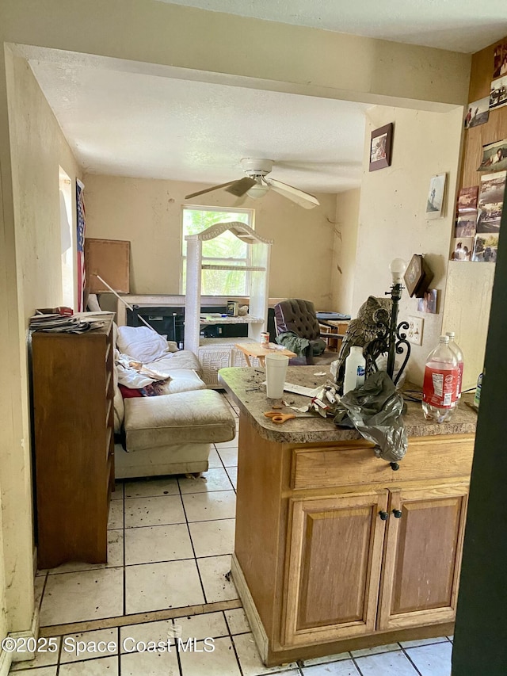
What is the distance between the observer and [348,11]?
1.50 m

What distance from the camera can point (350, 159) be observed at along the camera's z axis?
399cm

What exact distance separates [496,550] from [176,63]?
1629 mm

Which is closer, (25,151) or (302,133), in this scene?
(25,151)

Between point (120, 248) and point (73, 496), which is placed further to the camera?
point (120, 248)

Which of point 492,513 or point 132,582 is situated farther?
point 132,582

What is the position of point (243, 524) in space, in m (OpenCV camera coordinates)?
(-0.04, 0.80, 2.00)

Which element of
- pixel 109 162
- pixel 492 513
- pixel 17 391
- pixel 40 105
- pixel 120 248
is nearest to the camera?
pixel 492 513

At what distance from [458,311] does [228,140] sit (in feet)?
7.87

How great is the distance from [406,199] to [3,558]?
2170 mm

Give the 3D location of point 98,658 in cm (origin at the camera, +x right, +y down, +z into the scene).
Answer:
(-57, 117, 171)

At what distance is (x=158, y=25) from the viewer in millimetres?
1512

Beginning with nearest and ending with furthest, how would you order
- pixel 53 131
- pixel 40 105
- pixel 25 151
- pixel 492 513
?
pixel 492 513 → pixel 25 151 → pixel 40 105 → pixel 53 131

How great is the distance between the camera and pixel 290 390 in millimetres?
1886

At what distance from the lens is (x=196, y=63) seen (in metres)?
1.55

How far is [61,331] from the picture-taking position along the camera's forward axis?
2029 mm

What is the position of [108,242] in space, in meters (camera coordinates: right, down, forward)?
(-1.71, -1.13, 5.52)

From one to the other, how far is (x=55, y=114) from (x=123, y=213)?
2.60 metres

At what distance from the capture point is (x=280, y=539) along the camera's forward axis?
156cm

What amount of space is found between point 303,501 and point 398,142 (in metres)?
1.68

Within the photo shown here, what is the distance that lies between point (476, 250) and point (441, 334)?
1.18 feet

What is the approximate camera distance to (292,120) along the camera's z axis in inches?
116

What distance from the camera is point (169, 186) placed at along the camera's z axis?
5.67 meters
